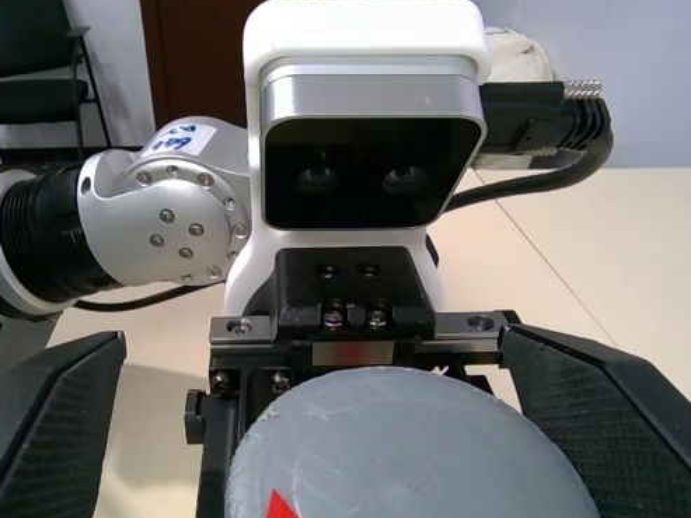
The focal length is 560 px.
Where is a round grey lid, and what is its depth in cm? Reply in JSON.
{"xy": [428, 486], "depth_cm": 7.2}
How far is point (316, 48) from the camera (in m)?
0.099
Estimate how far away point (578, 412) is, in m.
0.080
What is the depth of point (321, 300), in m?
0.128
